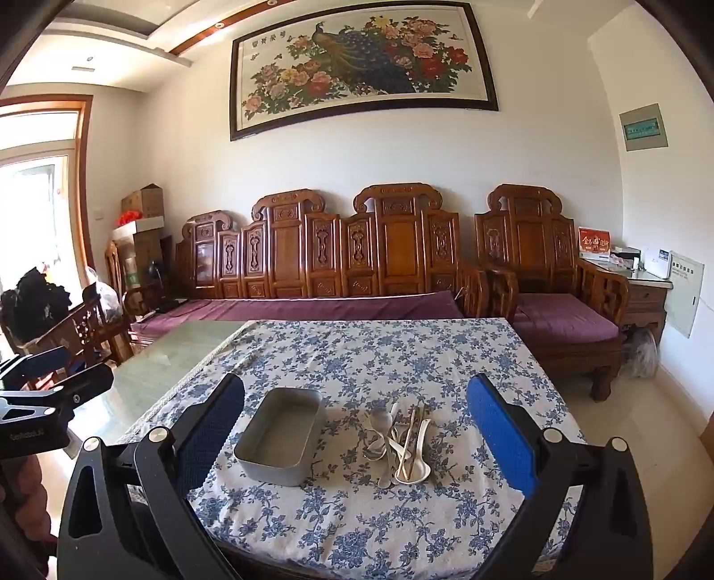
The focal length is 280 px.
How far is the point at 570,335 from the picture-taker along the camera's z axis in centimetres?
87.9

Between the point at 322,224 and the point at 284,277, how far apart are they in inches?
16.22

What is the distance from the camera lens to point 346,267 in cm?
162.7

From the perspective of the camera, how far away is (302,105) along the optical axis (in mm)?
1439

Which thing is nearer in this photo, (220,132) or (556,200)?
(556,200)

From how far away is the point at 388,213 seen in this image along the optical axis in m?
1.545

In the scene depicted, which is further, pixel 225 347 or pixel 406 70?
pixel 406 70

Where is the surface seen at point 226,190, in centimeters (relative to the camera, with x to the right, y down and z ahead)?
(-93.8, -80.6, 173.4)

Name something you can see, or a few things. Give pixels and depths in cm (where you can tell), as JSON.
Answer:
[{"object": "blue-flowered tablecloth", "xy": [379, 357], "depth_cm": 74.5}, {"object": "glass-topped table", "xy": [161, 357]}, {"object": "empty grey metal tin", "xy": [280, 435], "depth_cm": 48.2}]

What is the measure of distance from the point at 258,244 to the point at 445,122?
4.705 feet

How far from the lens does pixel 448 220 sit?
4.849 feet

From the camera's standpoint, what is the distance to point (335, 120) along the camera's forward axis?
146.0 centimetres

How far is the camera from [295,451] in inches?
17.36

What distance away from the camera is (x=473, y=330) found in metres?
0.831

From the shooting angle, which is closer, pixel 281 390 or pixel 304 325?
pixel 281 390

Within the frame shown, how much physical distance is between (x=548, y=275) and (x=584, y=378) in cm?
68.5

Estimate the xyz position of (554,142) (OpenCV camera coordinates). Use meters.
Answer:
(1.289, -1.027, 1.202)

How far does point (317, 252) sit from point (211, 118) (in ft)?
4.664
